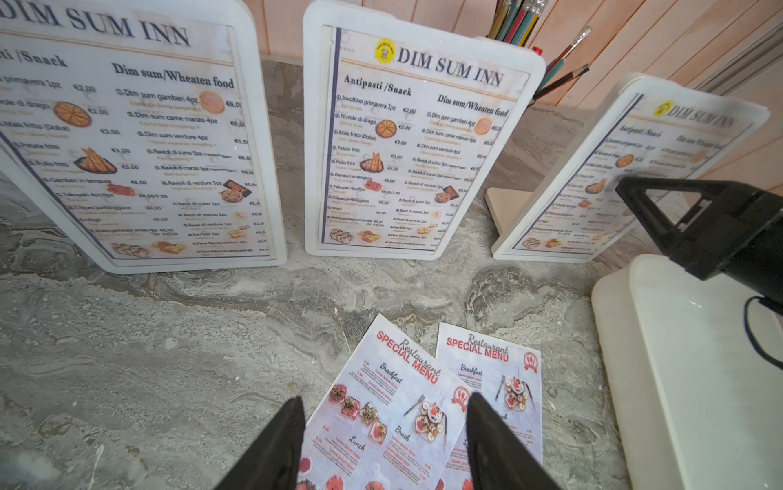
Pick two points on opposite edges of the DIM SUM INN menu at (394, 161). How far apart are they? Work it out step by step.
Actual size ≈ 21.1 cm
Edges: (371, 257), (428, 27)
Apparent size = √((428 − 371)² + (257 − 27)²) = 237 px
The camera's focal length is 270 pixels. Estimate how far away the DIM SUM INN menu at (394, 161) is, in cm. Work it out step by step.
Depth = focal length × actual size ÷ apparent size = 270 × 21.1 ÷ 237 = 24.0 cm
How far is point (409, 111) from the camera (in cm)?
20.3
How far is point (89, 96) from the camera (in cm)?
15.5
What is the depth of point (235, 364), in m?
0.267
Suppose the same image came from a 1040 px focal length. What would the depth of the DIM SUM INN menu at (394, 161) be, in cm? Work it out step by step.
Depth = focal length × actual size ÷ apparent size = 1040 × 21.1 ÷ 237 = 92.6 cm
